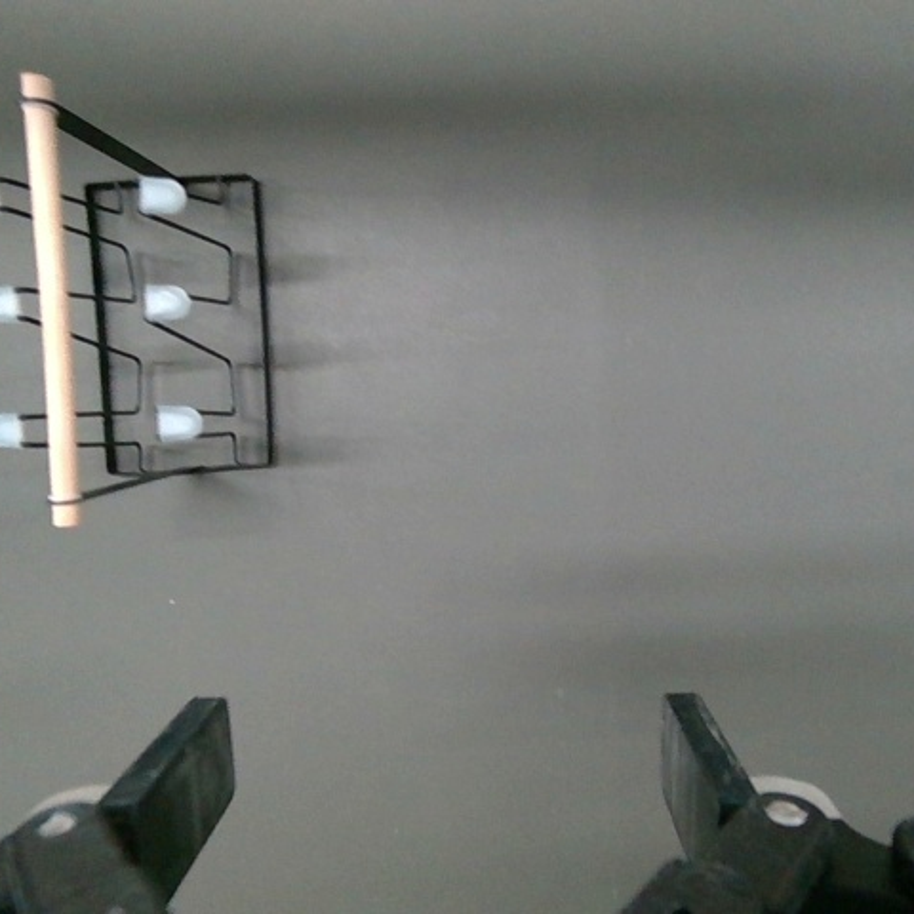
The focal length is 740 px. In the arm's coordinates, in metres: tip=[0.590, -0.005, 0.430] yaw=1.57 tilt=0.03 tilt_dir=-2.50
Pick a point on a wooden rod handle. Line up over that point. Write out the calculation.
Wooden rod handle: pixel (35, 86)
Spot straight below the gripper: (492, 507)
Gap right in the picture: about -0.241 m
Gap up in the picture: about 0.259 m
Picture right, in the arm's axes = (cos(yaw), sin(yaw)) = (cos(1.57), sin(1.57)) = (0.001, 1.000)
Picture up, in the arm's axes = (-sin(yaw), cos(yaw)) = (-1.000, 0.001)
Move = gap right * picture right + gap up * picture up = -0.241 * (0.001, 1.000) + 0.259 * (-1.000, 0.001) = (-0.259, -0.241) m
Target = tip + move = (0.590, -0.005) + (-0.259, -0.241) = (0.331, -0.246) m
Distance to move = sqrt((-0.259)^2 + (-0.241)^2) = 0.354 m
Already lined up (within 0.02 m)? 0.354 >= 0.02, so no
